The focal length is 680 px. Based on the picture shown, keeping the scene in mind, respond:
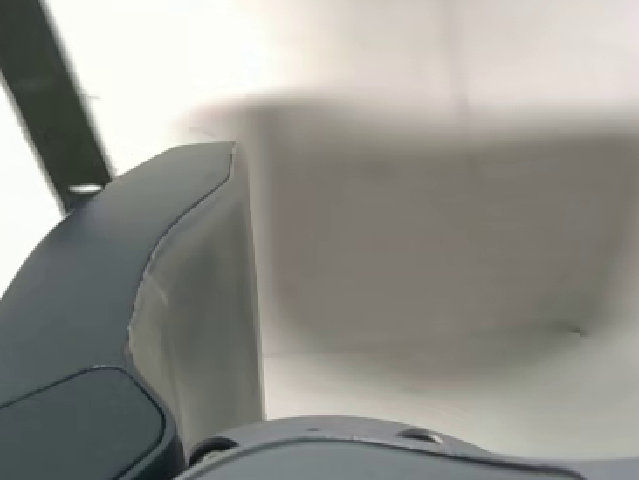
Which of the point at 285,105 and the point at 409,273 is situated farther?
the point at 409,273

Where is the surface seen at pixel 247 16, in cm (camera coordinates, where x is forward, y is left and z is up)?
(15.6, 1.7, 5.2)

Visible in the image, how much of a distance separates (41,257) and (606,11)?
13.2 centimetres

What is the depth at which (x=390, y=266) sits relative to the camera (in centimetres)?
19.8

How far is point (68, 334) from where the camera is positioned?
7.7 centimetres

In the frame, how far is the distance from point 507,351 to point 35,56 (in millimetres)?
160

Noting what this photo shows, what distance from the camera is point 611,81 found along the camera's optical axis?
0.543ft

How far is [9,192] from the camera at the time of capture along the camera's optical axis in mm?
185

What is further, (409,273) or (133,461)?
(409,273)

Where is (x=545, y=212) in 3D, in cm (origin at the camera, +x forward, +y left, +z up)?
(18.7, -5.9, 0.8)

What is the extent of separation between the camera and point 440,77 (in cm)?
16.5

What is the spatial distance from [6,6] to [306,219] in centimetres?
9.4

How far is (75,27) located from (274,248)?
0.080 meters

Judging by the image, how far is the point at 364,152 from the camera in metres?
0.177

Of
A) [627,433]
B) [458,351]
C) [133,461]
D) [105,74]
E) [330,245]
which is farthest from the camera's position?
[627,433]

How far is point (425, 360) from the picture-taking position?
0.724 feet

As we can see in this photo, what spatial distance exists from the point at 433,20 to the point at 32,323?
4.55 inches

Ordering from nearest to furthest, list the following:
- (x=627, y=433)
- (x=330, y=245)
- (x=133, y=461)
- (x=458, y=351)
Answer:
(x=133, y=461)
(x=330, y=245)
(x=458, y=351)
(x=627, y=433)

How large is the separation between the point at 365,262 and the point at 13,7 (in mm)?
115

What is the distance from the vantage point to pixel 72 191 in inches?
7.24

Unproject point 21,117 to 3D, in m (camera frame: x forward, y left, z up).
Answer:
(0.171, 0.078, 0.032)

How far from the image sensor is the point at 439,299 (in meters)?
0.205

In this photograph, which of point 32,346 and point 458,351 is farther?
point 458,351
